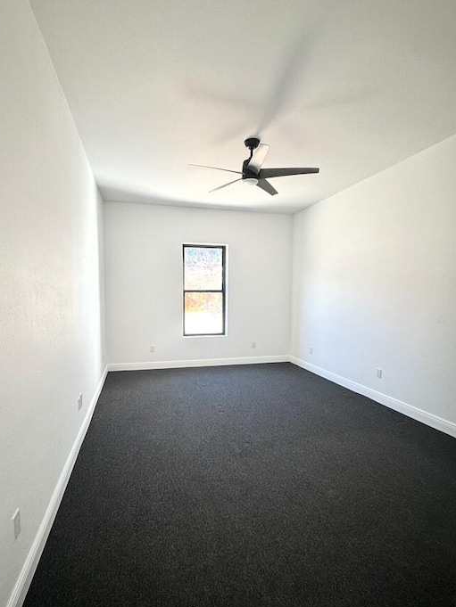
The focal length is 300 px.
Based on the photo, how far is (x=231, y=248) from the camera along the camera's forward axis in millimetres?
5377

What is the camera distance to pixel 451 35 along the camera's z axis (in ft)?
5.95

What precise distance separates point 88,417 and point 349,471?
239 centimetres

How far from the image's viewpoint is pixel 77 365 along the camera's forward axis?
245cm

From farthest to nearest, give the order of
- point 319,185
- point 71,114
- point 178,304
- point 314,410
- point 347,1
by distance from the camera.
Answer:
point 178,304
point 319,185
point 314,410
point 71,114
point 347,1

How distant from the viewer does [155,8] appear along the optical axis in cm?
161

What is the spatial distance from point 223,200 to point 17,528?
14.6ft

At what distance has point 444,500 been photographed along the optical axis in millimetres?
1934

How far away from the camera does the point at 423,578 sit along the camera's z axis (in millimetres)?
1362

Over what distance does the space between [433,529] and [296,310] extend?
4.05 m

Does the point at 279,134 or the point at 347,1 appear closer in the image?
the point at 347,1

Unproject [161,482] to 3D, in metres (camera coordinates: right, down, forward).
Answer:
(-0.47, 1.26, 1.99)

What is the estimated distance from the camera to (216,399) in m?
3.64

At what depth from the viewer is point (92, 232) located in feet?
11.6

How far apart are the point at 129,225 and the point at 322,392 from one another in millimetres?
3869

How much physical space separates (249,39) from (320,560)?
2.81 m

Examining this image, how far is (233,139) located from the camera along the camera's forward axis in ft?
9.44

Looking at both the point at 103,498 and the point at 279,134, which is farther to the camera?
the point at 279,134

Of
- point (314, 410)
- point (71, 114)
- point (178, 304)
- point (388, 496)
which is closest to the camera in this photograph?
point (388, 496)

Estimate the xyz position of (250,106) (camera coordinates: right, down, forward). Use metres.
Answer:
(0.16, -1.49, 2.40)

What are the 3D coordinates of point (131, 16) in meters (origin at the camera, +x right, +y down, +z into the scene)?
(-0.51, -1.49, 1.64)

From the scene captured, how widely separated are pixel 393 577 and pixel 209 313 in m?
4.34

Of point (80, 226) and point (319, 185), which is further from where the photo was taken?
point (319, 185)
